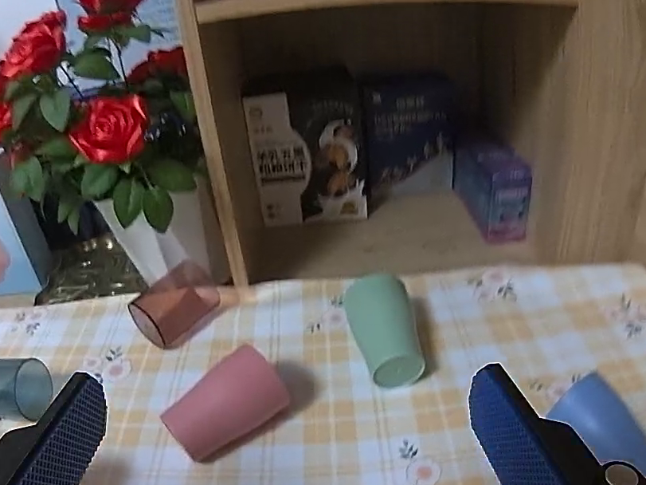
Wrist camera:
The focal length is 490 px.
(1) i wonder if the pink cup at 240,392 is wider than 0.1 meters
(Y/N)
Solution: N
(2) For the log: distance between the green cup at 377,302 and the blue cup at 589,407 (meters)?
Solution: 0.233
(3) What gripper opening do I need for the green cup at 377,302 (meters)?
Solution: 0.062
